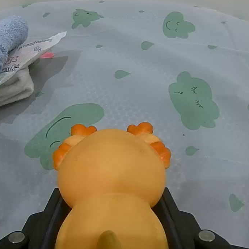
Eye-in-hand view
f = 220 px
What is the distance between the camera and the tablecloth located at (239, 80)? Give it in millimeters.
about 197 millimeters
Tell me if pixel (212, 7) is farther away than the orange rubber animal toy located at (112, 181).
yes
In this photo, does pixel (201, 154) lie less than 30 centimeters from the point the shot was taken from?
yes
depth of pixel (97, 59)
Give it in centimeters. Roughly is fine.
about 21 centimeters
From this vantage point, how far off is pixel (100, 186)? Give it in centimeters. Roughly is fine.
about 9 centimeters
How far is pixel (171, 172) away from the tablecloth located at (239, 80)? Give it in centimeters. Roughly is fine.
about 13 centimeters
